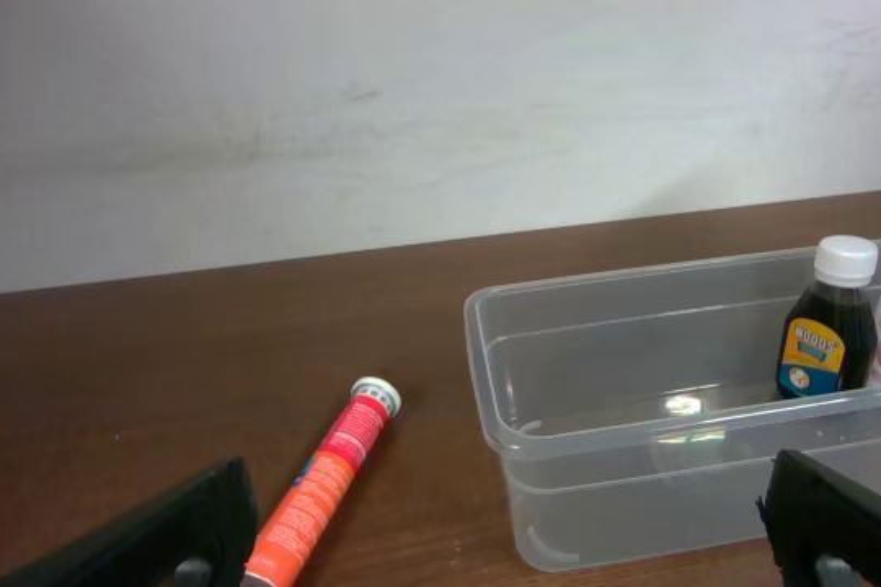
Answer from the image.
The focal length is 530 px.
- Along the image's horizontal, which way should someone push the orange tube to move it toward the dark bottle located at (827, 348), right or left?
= right
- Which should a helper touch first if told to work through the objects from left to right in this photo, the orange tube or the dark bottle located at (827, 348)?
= the orange tube
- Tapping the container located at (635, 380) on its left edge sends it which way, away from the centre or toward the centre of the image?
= away from the centre
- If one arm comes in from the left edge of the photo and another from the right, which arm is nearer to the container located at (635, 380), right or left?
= right
